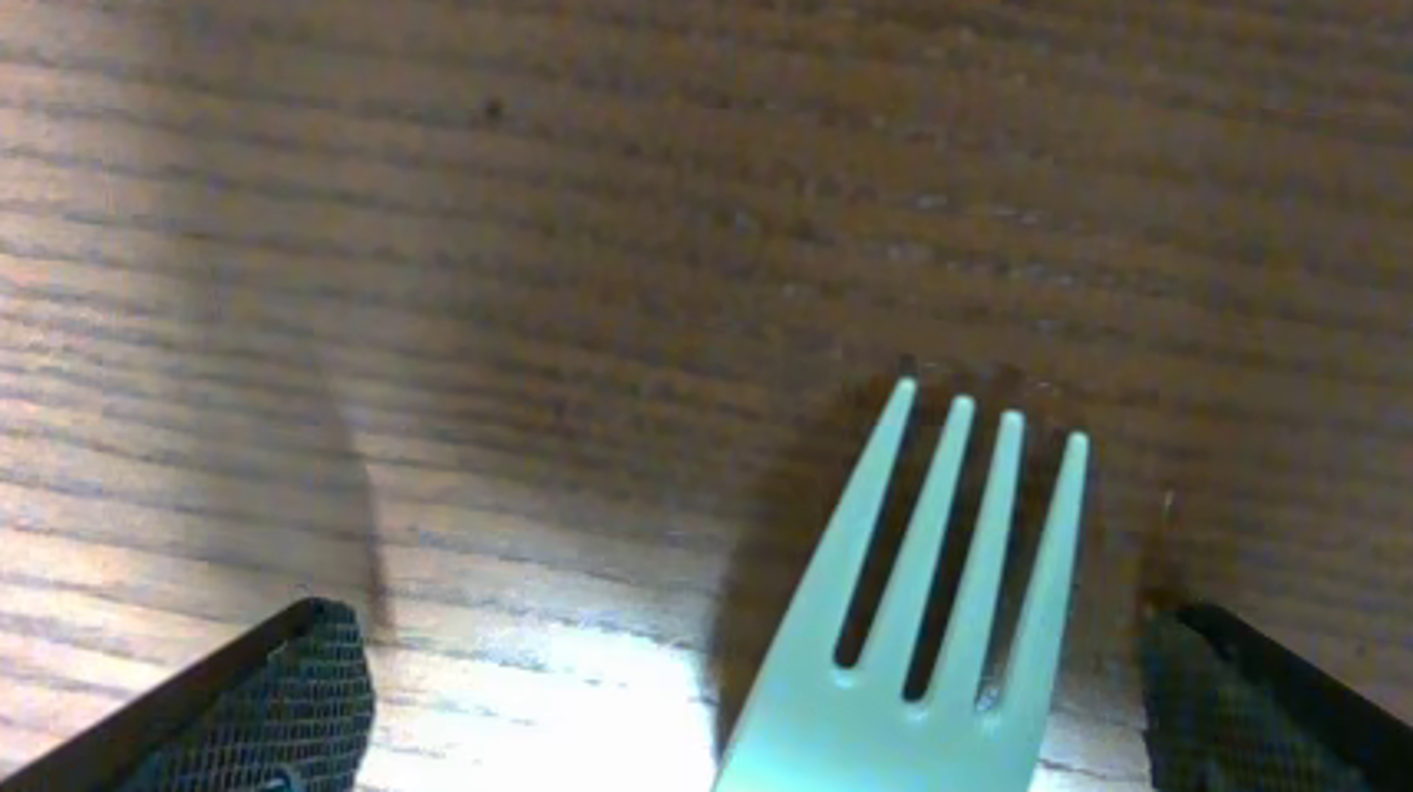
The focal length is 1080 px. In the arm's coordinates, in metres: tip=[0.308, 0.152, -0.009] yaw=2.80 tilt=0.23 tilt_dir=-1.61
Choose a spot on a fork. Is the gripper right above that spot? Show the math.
Fork: pixel (873, 777)
Going straight down, the gripper lands at: (732, 662)
Offset right in the image ≈ 0.012 m
Offset up in the image ≈ -0.006 m
Image right, in the arm's axes = (cos(yaw), sin(yaw)) = (cos(2.80), sin(2.80)) = (-0.942, 0.335)
Image up, in the arm's axes = (-sin(yaw), cos(yaw)) = (-0.335, -0.942)
Move = offset right × image right + offset up × image up = 0.012 × (-0.942, 0.335) + (-0.006) × (-0.335, -0.942) = (-0.009, 0.010) m
New position = tip + move = (0.308, 0.152) + (-0.009, 0.010) = (0.299, 0.162) m
Length of the move = √((-0.009)² + 0.010²) = 0.013 m
Lined up (within 0.02 m)? 0.013 < 0.02, so yes
